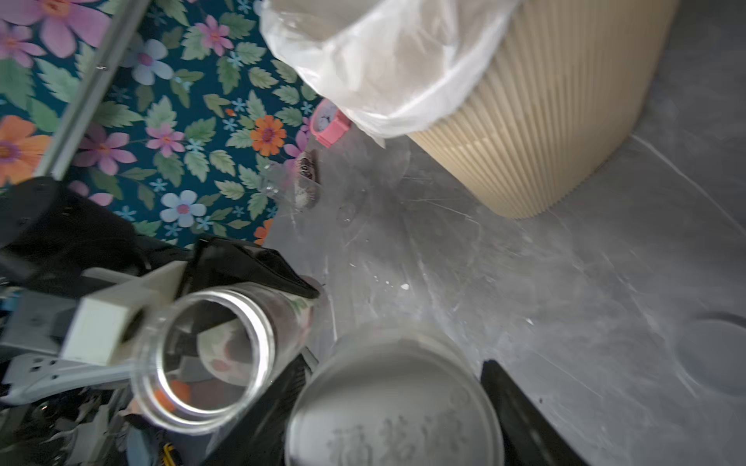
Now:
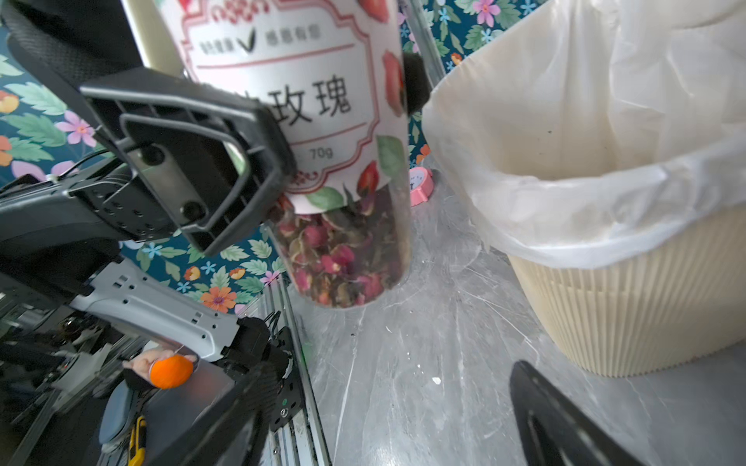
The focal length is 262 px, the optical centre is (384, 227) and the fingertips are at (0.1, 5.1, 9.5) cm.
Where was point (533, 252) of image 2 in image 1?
[399, 121]
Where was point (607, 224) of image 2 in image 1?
[437, 53]
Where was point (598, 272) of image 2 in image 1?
[469, 117]
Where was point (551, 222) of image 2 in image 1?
[385, 74]
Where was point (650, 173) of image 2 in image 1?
out of view
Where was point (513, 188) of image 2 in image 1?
[331, 51]
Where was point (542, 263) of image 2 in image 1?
[413, 130]
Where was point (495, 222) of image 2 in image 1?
[345, 103]
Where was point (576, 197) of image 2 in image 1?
[385, 30]
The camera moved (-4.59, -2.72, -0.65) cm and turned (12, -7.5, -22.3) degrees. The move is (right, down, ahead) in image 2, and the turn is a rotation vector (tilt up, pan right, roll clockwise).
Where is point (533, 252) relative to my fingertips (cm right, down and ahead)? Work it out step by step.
In image 1: (399, 121)
Lens distortion: small
Without the rotation = (399, 121) rotated by (-12, 7.5, 22.3) degrees = (459, 197)
Disparity in x = 459 - 533 = -74 px
Pixels from centre = 459 - 384 = 75 px
Depth = (focal length · move right - pixels from centre · move ahead) / disparity = (262 · (-4.59) - 75 · (-0.65)) / (-74) = (-1202.58 - (-48.75)) / (-74) = -1153.83 / (-74) = 15.6 cm
Right of the camera = (x - centre x) · depth / focal length = (533 - 384) · 15.6 / 262 = 8.9 cm
Down from the camera = (y - centre y) · depth / focal length = (252 - 227) · 15.6 / 262 = 1.5 cm
Offset = (right, down, depth) - fingertips = (8.9, 1.5, 15.6) - (0.1, 5.1, 9.5) = (8.8, -3.6, 6.1) cm
If I closed now, would that point be between the fingertips? no
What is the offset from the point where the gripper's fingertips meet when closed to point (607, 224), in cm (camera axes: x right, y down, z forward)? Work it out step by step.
In image 1: (437, 53)
Lens distortion: small
Without the rotation = (437, 53) rotated by (-12, 7.5, 22.3) degrees = (516, 152)
Disparity in x = 516 - 607 = -91 px
Pixels from centre = 516 - 384 = 132 px
Depth = (focal length · move right - pixels from centre · move ahead) / disparity = (262 · (-4.59) - 132 · (-0.65)) / (-91) = (-1202.58 - (-85.8)) / (-91) = -1116.78 / (-91) = 12.3 cm
Right of the camera = (x - centre x) · depth / focal length = (607 - 384) · 12.3 / 262 = 10.5 cm
Down from the camera = (y - centre y) · depth / focal length = (224 - 227) · 12.3 / 262 = -0.1 cm
Offset = (right, down, depth) - fingertips = (10.5, -0.1, 12.3) - (0.1, 5.1, 9.5) = (10.4, -5.2, 2.8) cm
If I closed now, would that point be between the fingertips? no
